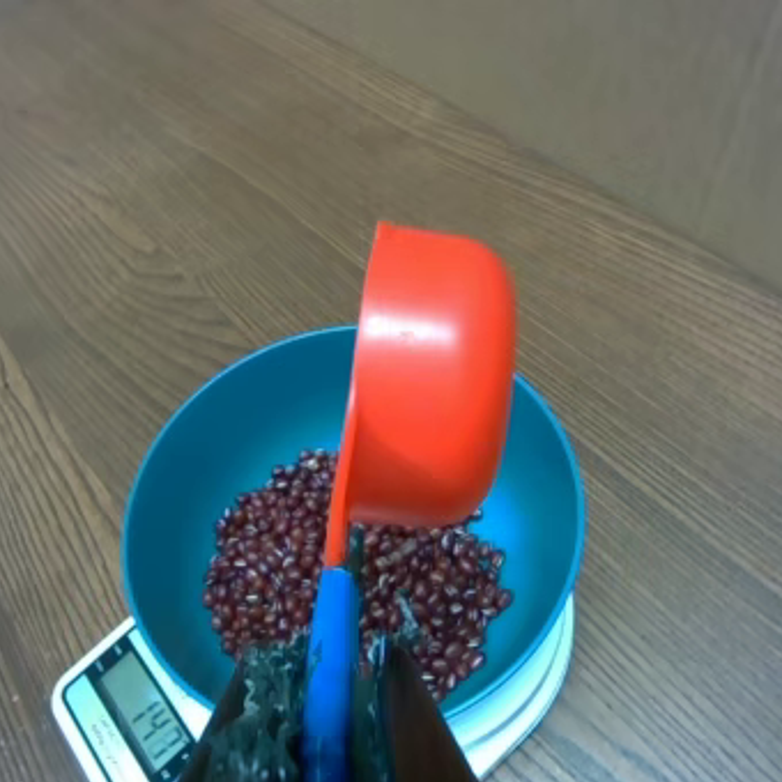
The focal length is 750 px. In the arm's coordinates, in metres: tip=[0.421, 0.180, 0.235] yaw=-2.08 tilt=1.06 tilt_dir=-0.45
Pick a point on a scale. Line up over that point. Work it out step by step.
Scale: at (132, 721)
Spot straight below the gripper: (351, 685)
Gap right in the image ≈ -0.119 m
Gap up in the image ≈ 0.054 m (as if seen from straight overhead; perspective puts the point's pixel below the landing spot)
Image right, in the arm's axes = (cos(yaw), sin(yaw)) = (cos(-2.08), sin(-2.08)) = (-0.487, -0.873)
Image up, in the arm's axes = (-sin(yaw), cos(yaw)) = (0.873, -0.487)
Move = gap right * image right + gap up * image up = -0.119 * (-0.487, -0.873) + 0.054 * (0.873, -0.487) = (0.105, 0.078) m
Goal = tip + move = (0.421, 0.180) + (0.105, 0.078) = (0.526, 0.258) m
Length of the move = sqrt(0.105^2 + 0.078^2) = 0.131 m
Lined up before the move (within 0.02 m)? 0.131 >= 0.02, so no
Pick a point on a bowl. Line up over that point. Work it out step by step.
Bowl: at (263, 412)
Spot straight below the gripper: (351, 685)
Gap right in the image ≈ -0.058 m
Gap up in the image ≈ 0.168 m
Image right, in the arm's axes = (cos(yaw), sin(yaw)) = (cos(-2.08), sin(-2.08)) = (-0.487, -0.873)
Image up, in the arm's axes = (-sin(yaw), cos(yaw)) = (0.873, -0.487)
Move = gap right * image right + gap up * image up = -0.058 * (-0.487, -0.873) + 0.168 * (0.873, -0.487) = (0.175, -0.031) m
Goal = tip + move = (0.421, 0.180) + (0.175, -0.031) = (0.596, 0.149) m
Length of the move = sqrt(0.175^2 + (-0.031)^2) = 0.178 m
Lined up before the move (within 0.02 m)? 0.178 >= 0.02, so no
